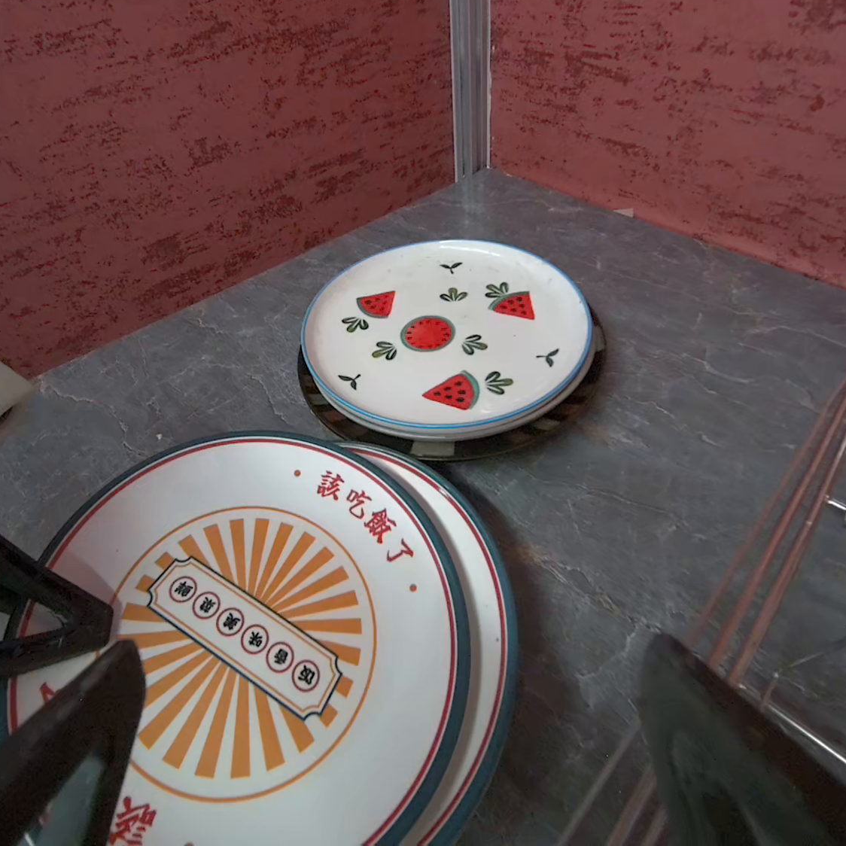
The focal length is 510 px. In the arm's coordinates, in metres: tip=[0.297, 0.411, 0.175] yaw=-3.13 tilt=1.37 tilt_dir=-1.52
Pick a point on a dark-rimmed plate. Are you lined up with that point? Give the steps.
Dark-rimmed plate: at (451, 451)
Going straight down, the gripper lands: below the image
Offset right in the image ≈ 0.025 m
Offset up in the image ≈ 0.169 m
Image right, in the arm's axes = (cos(yaw), sin(yaw)) = (cos(-3.13), sin(-3.13)) = (-1.000, -0.012)
Image up, in the arm's axes = (-sin(yaw), cos(yaw)) = (0.012, -1.000)
Move = offset right * image right + offset up * image up = 0.025 * (-1.000, -0.012) + 0.169 * (0.012, -1.000) = (-0.023, -0.169) m
New position = tip + move = (0.297, 0.411) + (-0.023, -0.169) = (0.274, 0.242) m
Length of the move = sqrt((-0.023)^2 + (-0.169)^2) = 0.171 m
Lined up (within 0.02 m)? 0.171 >= 0.02, so no
